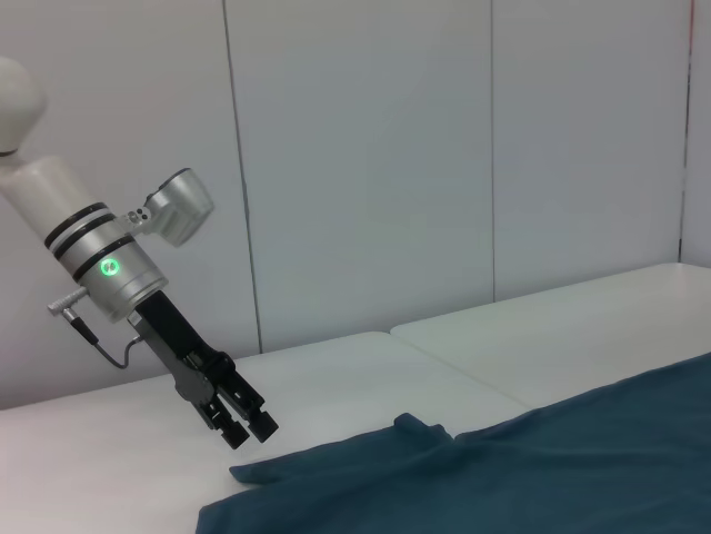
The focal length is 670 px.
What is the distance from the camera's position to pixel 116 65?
2.515 ft

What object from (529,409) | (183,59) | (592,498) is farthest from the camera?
(183,59)

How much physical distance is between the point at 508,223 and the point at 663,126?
32.6 cm

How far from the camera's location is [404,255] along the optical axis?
981 millimetres

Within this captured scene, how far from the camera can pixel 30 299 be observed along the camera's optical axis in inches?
31.05

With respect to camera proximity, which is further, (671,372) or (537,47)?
(537,47)

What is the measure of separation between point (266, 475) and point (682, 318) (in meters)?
0.63

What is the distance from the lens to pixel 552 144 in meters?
1.04

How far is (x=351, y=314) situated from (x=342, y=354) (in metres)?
0.10

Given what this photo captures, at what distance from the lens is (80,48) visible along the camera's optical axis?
749mm

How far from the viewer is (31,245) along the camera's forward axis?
2.547ft

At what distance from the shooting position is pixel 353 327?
3.194ft

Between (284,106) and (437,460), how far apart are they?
1.599 ft

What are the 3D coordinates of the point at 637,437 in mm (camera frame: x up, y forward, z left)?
(-151, 609, -246)

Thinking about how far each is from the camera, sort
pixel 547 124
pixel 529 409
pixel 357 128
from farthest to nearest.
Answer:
pixel 547 124, pixel 357 128, pixel 529 409

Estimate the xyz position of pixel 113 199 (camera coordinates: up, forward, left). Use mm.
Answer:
(82, 800, 293)

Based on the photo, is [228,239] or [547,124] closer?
[228,239]

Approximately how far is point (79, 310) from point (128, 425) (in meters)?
0.18

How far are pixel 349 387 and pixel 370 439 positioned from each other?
5.61 inches

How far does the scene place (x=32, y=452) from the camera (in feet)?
2.18

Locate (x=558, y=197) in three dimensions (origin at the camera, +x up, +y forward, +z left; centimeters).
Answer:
(11.4, 107.1, -31.0)

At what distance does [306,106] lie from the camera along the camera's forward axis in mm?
866

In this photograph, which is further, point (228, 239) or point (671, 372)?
point (228, 239)
